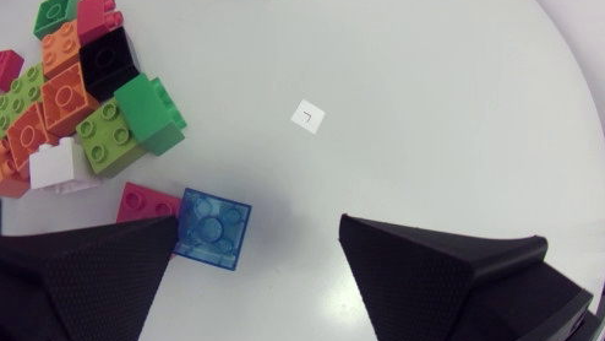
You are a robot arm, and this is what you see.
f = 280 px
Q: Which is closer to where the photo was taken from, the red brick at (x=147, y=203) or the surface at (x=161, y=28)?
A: The red brick at (x=147, y=203)
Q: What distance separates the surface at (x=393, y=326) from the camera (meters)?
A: 0.070 m
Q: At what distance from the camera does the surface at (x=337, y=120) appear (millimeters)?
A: 162 mm
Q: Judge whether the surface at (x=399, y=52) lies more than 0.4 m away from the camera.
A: No
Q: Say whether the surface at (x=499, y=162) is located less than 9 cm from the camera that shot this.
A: No
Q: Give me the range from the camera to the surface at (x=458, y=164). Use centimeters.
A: 17.9 cm
